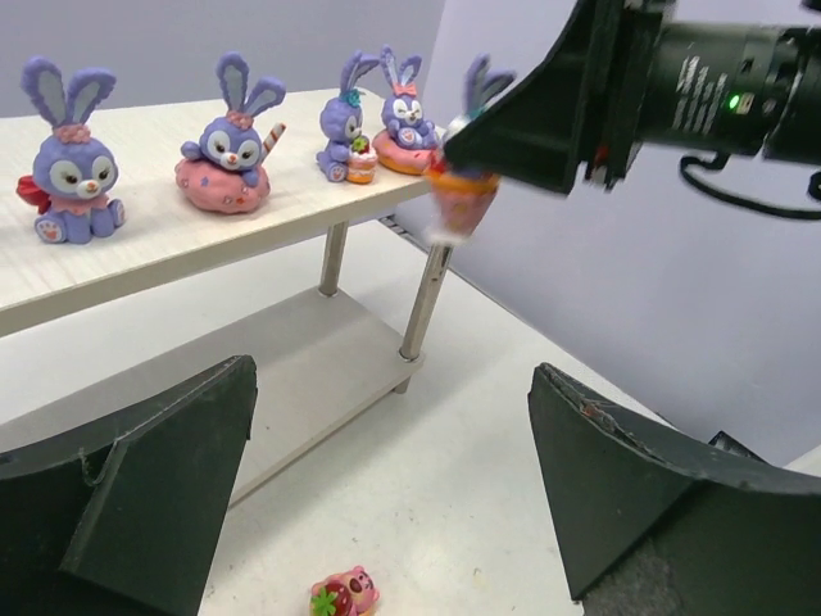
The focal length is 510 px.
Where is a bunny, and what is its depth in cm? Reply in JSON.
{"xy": [340, 118], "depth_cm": 35.6}
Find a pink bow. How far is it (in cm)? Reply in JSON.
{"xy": [72, 134], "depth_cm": 23.3}
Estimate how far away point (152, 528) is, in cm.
9.1
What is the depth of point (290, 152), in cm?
40.2
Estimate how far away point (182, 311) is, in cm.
72.5
